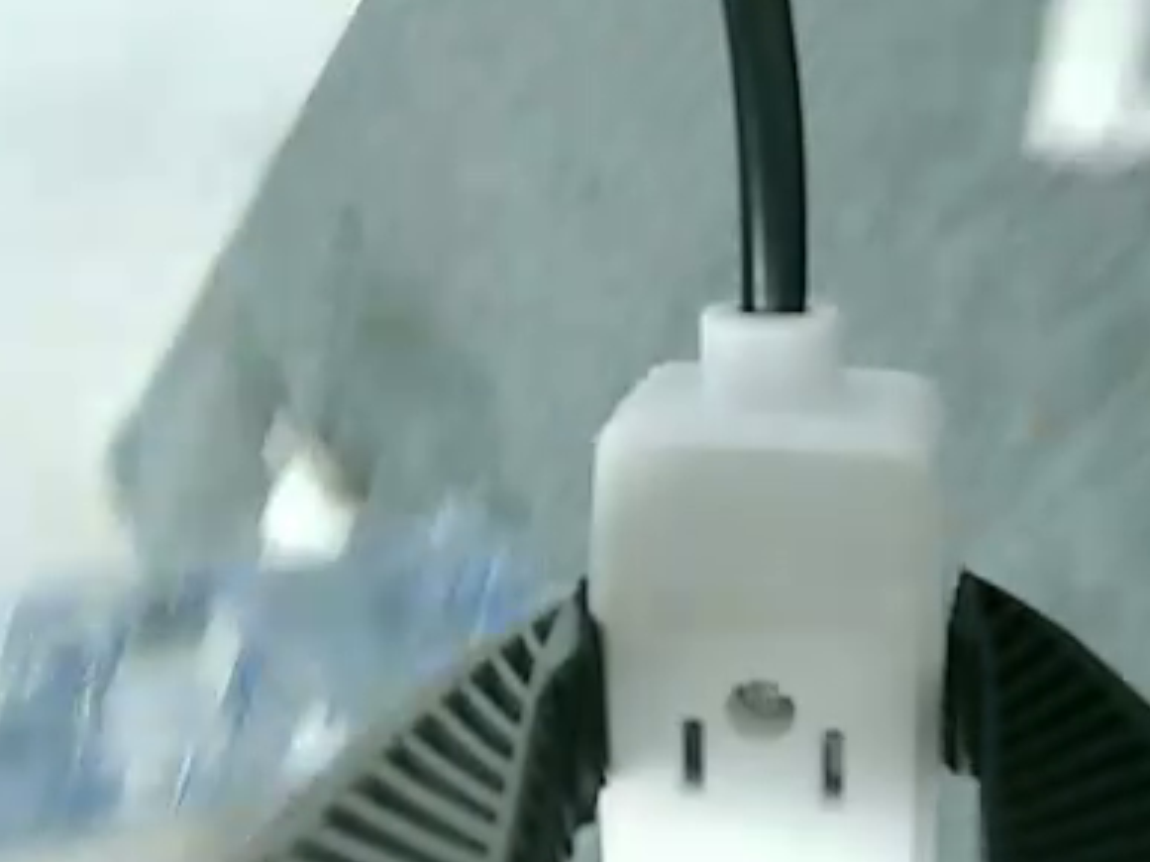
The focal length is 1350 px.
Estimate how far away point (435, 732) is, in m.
0.107
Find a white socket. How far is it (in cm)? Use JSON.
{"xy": [771, 545], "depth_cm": 11.8}
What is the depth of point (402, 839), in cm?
9.3
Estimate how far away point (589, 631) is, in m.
0.121
